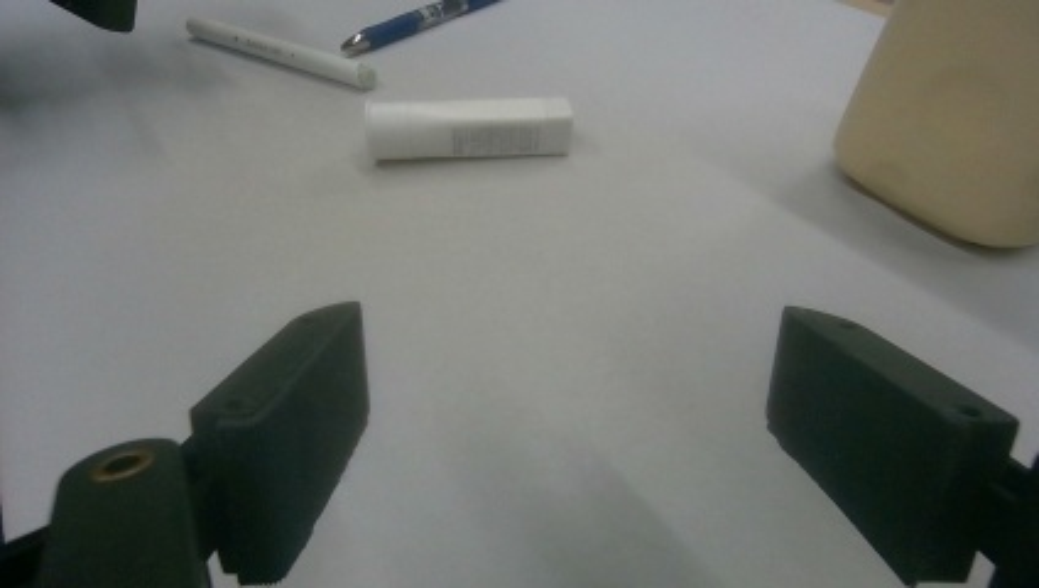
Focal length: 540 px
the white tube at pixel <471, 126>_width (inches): 0.9
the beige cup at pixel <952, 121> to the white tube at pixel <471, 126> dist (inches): 7.0
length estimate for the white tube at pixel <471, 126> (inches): 3.5
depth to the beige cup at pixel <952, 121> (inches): 7.2
